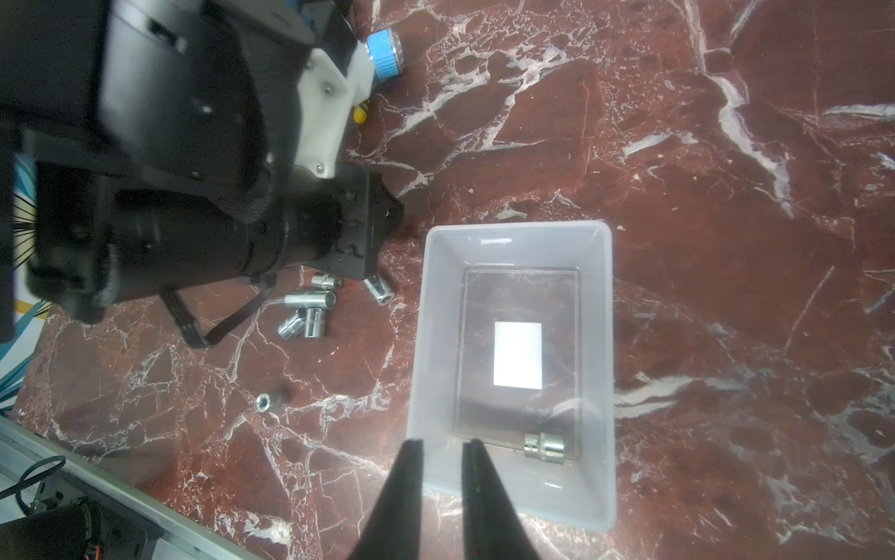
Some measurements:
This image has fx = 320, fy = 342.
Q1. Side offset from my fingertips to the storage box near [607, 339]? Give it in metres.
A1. right by 0.087 m

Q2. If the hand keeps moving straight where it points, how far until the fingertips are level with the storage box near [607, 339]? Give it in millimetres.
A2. 71 mm

